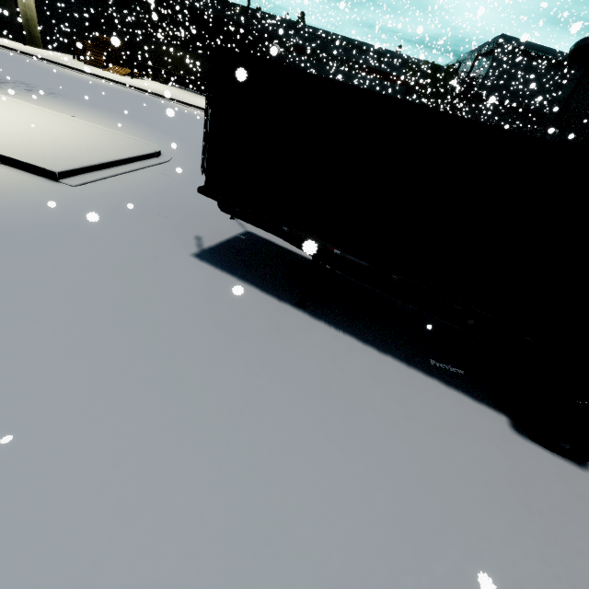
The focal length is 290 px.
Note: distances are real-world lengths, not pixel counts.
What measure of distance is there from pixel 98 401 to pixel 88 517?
1.17 metres

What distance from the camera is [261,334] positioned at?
489 cm

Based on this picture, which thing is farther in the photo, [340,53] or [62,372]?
[340,53]

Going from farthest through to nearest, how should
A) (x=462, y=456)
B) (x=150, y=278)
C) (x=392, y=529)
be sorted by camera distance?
(x=150, y=278) > (x=462, y=456) > (x=392, y=529)

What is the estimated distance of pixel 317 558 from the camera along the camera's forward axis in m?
2.70

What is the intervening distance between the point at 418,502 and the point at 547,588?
1339 millimetres

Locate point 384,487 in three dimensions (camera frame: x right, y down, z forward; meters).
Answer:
(1.03, 2.21, 3.37)

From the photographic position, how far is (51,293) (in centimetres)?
447

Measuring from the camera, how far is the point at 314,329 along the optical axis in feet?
17.6

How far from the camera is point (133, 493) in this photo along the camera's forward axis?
9.00 ft

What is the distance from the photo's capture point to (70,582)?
2.22m

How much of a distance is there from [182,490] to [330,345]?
2.99 m

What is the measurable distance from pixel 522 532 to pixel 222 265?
239 inches

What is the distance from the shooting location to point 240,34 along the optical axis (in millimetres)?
37500

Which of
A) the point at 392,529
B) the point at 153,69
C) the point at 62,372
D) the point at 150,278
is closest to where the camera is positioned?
the point at 392,529

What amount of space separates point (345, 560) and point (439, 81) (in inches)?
2196

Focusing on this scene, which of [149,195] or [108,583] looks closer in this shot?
[108,583]

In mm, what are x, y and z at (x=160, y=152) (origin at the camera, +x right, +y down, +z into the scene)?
(-5197, -5518, 11430)

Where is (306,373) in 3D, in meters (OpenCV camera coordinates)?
(0.17, 1.19, 4.45)

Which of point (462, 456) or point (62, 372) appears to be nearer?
point (62, 372)

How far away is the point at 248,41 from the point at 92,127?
37.0 m

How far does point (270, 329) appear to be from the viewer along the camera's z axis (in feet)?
16.5

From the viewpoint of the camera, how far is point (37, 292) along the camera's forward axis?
4.42 m
